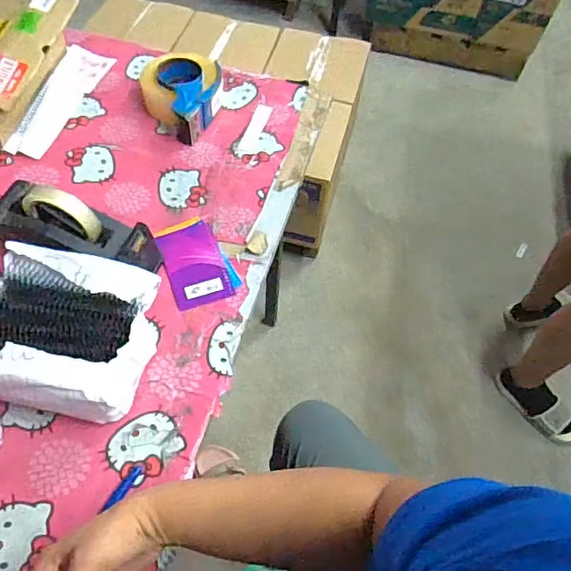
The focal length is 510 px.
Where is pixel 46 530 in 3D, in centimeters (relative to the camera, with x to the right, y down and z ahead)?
(-25.6, 26.1, 54.2)

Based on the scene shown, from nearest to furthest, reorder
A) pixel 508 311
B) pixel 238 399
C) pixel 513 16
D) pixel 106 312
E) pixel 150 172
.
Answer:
pixel 106 312 < pixel 150 172 < pixel 238 399 < pixel 508 311 < pixel 513 16

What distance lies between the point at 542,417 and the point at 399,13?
1.514 m

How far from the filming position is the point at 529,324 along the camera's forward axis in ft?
4.727

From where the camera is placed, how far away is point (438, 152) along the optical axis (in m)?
1.977

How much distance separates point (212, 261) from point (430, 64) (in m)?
1.639

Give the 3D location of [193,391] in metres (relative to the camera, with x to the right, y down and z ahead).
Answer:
(-0.114, 0.131, 0.628)

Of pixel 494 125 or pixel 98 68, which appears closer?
pixel 98 68

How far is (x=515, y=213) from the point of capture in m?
1.802

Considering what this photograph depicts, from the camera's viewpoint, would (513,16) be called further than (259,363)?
Yes

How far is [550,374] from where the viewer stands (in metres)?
1.333

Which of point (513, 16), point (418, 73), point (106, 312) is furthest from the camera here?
point (418, 73)

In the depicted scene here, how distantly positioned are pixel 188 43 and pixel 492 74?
113.7 cm

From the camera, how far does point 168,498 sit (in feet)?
1.437

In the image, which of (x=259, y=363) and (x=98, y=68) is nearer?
(x=98, y=68)

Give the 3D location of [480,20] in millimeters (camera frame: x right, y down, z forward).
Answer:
(702, -952, 1819)

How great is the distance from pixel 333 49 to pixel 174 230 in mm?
974

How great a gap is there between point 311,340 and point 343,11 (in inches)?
55.28

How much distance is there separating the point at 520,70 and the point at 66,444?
1919 mm

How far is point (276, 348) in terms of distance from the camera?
141.6 cm

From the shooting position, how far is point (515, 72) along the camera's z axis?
6.031 feet

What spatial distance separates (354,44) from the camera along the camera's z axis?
4.805 feet

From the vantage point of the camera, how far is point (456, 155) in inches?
76.78
